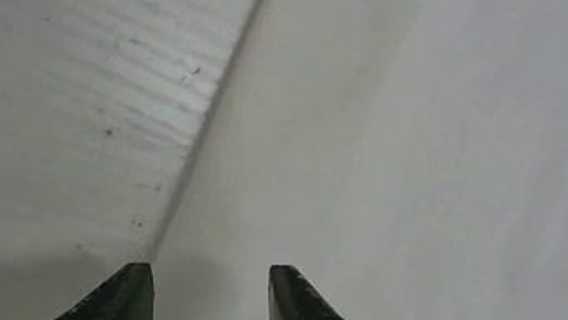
the white fabric seen at (493, 122) left or right of hand:
Right
approach-axis distance from fingertips to the white fabric seen at (493, 122):
7.3 centimeters
